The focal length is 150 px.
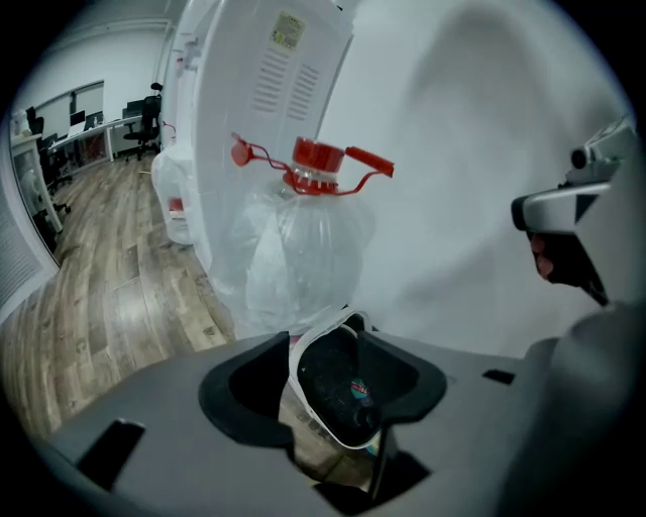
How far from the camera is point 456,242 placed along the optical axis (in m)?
0.247

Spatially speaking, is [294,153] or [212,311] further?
[212,311]

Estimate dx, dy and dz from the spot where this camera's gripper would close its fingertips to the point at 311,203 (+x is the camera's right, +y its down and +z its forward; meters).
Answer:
(-0.020, -0.116, 0.056)

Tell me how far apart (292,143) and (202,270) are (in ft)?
1.894

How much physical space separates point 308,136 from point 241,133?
17.0 cm

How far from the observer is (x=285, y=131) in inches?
10.34

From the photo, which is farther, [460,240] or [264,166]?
[264,166]

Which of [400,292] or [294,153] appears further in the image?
[400,292]

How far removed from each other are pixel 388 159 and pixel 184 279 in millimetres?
768

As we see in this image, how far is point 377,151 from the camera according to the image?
0.273m

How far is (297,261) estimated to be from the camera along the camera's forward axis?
0.507 ft

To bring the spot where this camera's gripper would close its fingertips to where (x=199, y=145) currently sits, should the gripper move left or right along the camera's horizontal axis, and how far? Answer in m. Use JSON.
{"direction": "left", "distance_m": 0.199}

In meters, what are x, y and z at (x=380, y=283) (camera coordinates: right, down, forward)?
(0.158, 0.066, 0.398)

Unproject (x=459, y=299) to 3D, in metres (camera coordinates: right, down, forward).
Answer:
(0.318, 0.093, 0.277)

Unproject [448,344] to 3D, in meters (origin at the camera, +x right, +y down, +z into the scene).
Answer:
(0.359, 0.244, 0.326)

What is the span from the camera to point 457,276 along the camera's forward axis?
265 millimetres

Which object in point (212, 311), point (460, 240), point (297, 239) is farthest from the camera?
point (212, 311)

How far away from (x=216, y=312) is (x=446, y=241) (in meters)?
0.678

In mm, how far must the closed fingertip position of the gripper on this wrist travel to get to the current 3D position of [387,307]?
365

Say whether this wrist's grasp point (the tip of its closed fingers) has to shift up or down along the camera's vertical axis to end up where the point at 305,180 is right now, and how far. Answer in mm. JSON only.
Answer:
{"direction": "up", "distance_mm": 144}

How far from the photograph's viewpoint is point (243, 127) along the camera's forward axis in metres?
0.200

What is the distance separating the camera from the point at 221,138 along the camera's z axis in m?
0.187

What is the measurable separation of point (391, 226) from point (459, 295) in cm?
22.7

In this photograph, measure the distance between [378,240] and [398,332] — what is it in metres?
0.300

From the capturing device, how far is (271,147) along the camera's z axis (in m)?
0.267

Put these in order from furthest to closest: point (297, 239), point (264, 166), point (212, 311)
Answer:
1. point (212, 311)
2. point (264, 166)
3. point (297, 239)

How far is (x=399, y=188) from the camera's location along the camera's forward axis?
280 mm
